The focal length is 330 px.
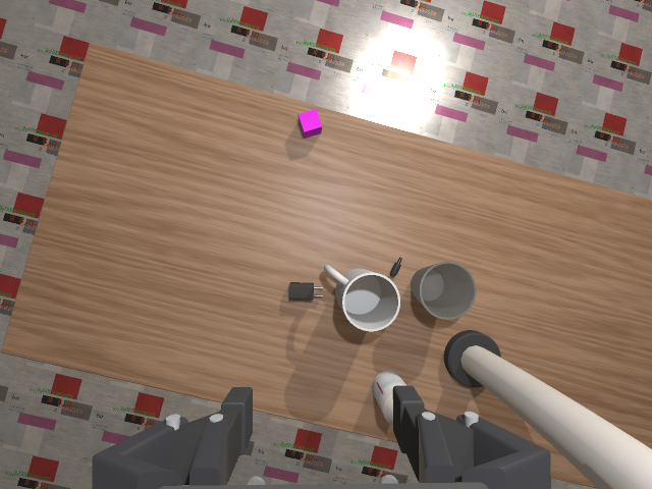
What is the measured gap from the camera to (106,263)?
520mm

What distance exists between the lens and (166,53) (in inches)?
53.10

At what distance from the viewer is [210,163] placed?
533 mm

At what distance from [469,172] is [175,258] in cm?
51.0

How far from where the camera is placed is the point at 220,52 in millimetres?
1362

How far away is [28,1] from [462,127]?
185.9 centimetres

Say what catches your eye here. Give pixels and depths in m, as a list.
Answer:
- plug (395, 268): 0.536 m
- cup (444, 289): 0.545 m
- charger (303, 290): 0.516 m
- mug (366, 297): 0.540 m
- bottle (385, 391): 0.481 m
- block (310, 123): 0.514 m

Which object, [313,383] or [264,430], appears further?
[264,430]

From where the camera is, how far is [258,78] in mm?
1370

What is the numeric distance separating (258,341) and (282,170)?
11.16 inches

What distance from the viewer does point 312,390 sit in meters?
0.54

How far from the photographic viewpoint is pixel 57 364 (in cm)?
51.3

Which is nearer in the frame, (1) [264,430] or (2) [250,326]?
(2) [250,326]

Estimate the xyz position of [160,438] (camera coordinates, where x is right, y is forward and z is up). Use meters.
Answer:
(-0.054, 0.107, -0.063)

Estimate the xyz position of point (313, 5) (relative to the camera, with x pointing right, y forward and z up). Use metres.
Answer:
(-0.054, 1.390, 1.017)

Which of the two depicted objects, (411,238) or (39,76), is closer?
(411,238)

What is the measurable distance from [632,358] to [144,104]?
3.059ft

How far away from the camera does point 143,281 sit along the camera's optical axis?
0.52 m
